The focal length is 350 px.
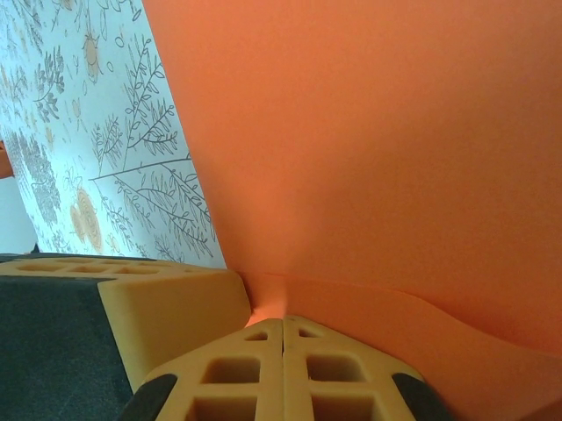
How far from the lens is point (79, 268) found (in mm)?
92

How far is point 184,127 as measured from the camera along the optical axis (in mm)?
105

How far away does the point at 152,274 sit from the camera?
0.283ft

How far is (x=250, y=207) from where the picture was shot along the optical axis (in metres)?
0.09

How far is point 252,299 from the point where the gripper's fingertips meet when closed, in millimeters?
15

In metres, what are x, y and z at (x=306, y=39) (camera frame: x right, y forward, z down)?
(0.005, 0.064, -0.032)

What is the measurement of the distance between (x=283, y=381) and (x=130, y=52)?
0.385 feet

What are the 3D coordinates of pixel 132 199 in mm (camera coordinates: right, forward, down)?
(-69, 158, -5)

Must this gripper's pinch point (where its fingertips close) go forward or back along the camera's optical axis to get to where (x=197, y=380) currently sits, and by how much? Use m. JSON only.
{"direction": "back", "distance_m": 0.031}

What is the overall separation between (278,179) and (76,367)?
0.06m

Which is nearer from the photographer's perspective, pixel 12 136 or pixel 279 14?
pixel 279 14

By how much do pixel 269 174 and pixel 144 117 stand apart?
0.225 feet

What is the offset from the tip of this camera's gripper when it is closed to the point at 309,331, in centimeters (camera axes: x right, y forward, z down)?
(0.6, -1.1, -0.5)

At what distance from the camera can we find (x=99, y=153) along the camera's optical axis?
6.91 inches

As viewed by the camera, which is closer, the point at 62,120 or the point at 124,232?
the point at 124,232

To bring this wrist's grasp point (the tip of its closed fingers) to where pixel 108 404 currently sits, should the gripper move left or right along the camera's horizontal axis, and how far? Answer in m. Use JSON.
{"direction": "left", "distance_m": 0.037}

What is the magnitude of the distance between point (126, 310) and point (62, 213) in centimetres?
27.2

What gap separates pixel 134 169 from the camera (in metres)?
0.15

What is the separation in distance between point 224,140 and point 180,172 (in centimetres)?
3.1

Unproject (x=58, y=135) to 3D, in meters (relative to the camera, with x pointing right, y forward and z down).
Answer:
(-0.152, 0.233, -0.051)

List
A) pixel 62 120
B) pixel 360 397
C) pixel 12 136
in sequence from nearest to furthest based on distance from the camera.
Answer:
pixel 360 397 → pixel 62 120 → pixel 12 136

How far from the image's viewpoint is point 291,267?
86mm

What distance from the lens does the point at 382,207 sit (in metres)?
0.06

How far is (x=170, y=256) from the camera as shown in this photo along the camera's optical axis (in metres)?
0.14

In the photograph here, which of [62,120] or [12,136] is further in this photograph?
[12,136]

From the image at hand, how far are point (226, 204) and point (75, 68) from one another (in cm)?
13.0

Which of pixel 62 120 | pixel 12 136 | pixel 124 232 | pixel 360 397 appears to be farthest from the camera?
pixel 12 136
